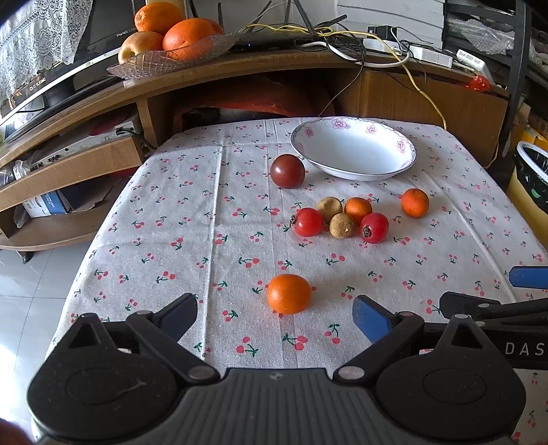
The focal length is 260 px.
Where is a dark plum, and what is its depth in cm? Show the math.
Position in the image: (287, 170)
Endpoints: (269, 171), (305, 171)
Apparent span = 305 − 269 = 36 px
Physical span ≈ 4.3 cm
Distance = focal length × physical span / apparent span = 260 × 4.3 / 36 = 31.1 cm
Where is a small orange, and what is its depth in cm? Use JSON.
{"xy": [358, 209], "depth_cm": 25.2}
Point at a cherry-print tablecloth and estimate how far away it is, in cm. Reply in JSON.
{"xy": [171, 240], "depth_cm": 25.5}
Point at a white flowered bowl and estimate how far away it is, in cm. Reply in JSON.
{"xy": [353, 151], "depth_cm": 36.5}
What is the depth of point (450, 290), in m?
0.197
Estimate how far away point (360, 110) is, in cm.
45.7
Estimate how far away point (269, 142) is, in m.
0.405
